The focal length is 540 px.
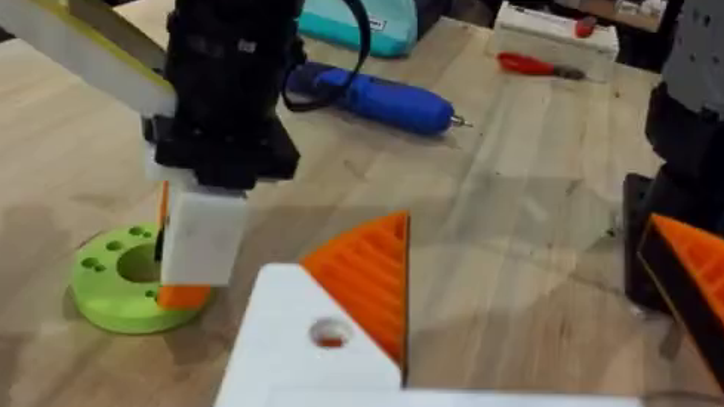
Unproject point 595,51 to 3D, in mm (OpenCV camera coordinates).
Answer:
(350, -227, 784)

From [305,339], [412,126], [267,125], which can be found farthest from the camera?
[412,126]

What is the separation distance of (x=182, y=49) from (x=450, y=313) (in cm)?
24.4

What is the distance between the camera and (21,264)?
371mm

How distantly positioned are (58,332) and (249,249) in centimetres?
13.0

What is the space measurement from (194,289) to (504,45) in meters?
0.673

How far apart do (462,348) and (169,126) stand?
0.747ft

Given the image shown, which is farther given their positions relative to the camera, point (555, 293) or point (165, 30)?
point (165, 30)

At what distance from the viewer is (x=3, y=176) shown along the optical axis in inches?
17.45

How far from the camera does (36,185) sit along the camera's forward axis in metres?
0.439

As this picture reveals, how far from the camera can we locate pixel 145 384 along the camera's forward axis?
0.309m

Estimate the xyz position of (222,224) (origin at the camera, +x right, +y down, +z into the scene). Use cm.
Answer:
(-6.6, 1.0, 26.3)

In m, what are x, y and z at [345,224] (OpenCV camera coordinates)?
(-0.013, 0.017, 0.445)

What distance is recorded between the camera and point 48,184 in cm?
44.2

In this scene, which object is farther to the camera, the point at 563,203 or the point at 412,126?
the point at 412,126

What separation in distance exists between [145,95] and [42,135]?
12.35 inches

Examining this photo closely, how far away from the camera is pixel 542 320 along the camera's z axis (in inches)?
15.05

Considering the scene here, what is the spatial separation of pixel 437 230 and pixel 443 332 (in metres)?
0.111

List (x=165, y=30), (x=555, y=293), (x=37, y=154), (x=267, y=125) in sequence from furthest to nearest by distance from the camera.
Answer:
(x=165, y=30) > (x=37, y=154) > (x=555, y=293) > (x=267, y=125)

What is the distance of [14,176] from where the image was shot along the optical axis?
1.458 ft

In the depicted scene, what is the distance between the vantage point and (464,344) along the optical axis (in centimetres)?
35.7

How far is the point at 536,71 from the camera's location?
2.572 feet
